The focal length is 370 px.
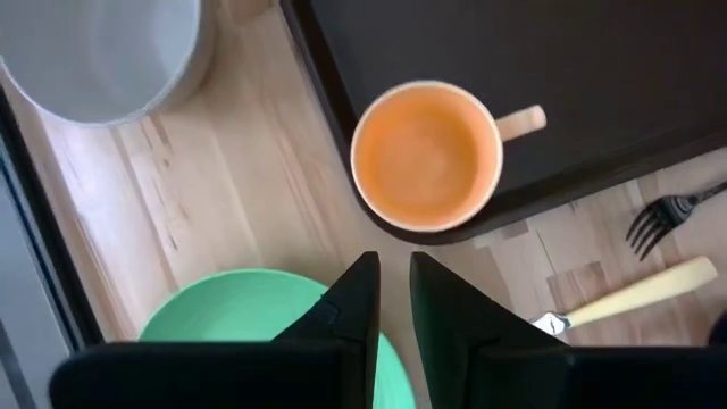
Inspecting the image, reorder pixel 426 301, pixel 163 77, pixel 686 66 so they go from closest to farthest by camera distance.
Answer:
pixel 426 301, pixel 686 66, pixel 163 77

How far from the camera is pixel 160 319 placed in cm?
30.6

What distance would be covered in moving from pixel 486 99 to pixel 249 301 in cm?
26.1

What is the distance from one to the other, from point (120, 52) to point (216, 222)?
0.174 m

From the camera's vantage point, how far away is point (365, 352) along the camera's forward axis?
0.063m

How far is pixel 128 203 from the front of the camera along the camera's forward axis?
1.118 feet

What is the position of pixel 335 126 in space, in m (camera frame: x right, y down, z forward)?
(-0.024, -0.063, 0.289)

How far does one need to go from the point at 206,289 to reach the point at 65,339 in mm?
162

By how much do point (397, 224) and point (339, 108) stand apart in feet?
0.418

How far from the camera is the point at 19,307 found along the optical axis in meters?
0.352

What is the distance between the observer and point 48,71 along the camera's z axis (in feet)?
0.962

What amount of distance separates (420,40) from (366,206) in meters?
0.139

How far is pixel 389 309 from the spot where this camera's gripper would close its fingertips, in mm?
218

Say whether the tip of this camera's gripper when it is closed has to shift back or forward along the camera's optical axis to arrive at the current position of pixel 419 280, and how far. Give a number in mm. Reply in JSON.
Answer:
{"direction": "back", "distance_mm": 19}

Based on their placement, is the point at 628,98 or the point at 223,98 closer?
the point at 628,98

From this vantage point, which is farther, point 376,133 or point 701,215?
point 701,215

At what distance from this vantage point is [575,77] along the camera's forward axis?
0.280 m

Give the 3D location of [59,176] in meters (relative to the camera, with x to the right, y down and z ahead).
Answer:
(-0.292, -0.029, 0.347)

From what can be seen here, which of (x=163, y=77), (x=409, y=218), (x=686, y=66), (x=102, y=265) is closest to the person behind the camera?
(x=409, y=218)

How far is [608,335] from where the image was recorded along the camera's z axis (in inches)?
11.52

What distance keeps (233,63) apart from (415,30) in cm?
15.7

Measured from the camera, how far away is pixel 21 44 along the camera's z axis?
284 millimetres

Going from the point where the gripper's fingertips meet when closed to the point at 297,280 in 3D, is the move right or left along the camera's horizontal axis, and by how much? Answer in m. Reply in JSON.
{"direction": "left", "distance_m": 0.064}

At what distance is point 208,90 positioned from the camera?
1.058 ft

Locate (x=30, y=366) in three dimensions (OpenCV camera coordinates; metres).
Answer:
(-0.333, 0.158, 0.361)

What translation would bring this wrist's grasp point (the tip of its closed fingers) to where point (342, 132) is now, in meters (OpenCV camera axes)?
(-0.029, -0.078, 0.180)

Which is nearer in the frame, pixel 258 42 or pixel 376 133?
pixel 376 133
